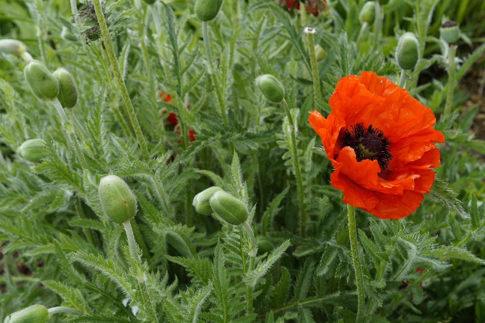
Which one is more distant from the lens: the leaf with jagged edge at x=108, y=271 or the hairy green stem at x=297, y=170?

hairy green stem

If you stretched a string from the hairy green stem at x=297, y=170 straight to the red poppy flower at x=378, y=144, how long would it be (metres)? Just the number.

0.117

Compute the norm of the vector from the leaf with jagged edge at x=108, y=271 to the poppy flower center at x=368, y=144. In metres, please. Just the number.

0.212

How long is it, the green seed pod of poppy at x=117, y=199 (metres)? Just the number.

0.034

